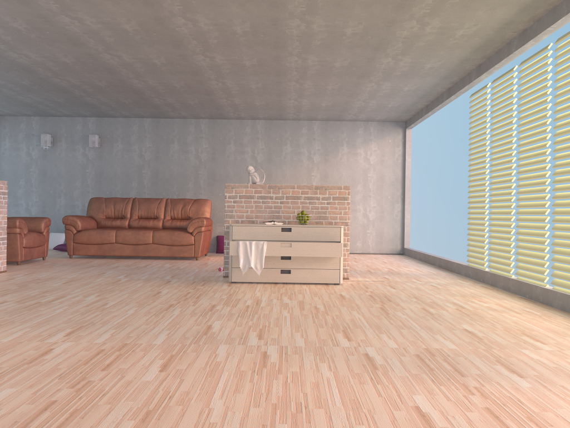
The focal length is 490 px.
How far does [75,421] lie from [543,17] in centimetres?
458

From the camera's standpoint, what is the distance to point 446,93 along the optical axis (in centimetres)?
685

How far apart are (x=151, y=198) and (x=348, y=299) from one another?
5.03 m

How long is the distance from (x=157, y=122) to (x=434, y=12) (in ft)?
20.3

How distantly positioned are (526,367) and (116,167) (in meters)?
8.23

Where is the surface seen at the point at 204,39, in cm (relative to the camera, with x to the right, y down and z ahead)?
(-82, -176, 497)

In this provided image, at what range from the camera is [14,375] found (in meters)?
2.17

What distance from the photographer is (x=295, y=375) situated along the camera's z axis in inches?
87.9

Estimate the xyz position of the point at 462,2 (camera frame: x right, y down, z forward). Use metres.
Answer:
(1.45, -1.72, 4.02)

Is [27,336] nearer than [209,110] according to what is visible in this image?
Yes

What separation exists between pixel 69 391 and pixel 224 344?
92 centimetres

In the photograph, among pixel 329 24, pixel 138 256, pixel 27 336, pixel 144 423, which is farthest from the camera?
pixel 138 256

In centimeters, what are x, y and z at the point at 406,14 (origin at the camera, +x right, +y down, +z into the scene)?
(105, -173, 428)

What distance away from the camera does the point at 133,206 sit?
8.21 metres

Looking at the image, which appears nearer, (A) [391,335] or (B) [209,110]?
(A) [391,335]

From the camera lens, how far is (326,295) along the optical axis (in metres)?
4.44

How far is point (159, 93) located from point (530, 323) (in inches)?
230

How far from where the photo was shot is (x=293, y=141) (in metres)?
9.21

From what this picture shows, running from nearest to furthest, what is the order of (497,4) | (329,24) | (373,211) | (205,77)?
(497,4)
(329,24)
(205,77)
(373,211)

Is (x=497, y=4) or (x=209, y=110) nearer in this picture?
(x=497, y=4)

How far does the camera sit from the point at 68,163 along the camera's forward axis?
30.2 ft

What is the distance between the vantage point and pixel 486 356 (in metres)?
2.57

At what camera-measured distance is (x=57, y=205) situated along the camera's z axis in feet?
30.2
